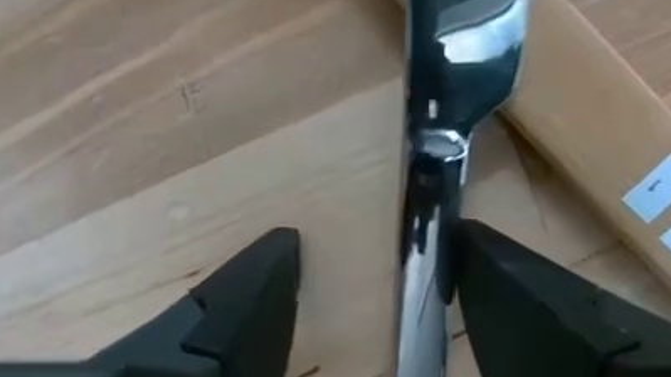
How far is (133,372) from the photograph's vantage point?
37 mm

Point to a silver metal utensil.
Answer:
(443,164)

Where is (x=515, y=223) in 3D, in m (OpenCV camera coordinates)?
(0.033, 0.006, 0.100)

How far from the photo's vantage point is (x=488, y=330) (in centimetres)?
8.9

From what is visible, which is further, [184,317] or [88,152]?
[88,152]

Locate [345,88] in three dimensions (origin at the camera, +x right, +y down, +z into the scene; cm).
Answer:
(0.2, -1.8, 9.4)

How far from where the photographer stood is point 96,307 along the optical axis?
10.0 cm

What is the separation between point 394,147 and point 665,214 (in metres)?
0.05

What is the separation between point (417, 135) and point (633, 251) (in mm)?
53

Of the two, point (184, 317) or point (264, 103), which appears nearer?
point (184, 317)

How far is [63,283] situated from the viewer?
98 millimetres

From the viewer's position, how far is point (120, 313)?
10.1 cm

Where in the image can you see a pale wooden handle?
(591,81)

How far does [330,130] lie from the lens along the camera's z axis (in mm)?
96

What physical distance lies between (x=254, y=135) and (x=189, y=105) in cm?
1.2

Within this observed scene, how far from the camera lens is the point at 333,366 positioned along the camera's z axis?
0.355 ft

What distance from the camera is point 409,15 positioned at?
81 mm

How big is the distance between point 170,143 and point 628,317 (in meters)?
0.07
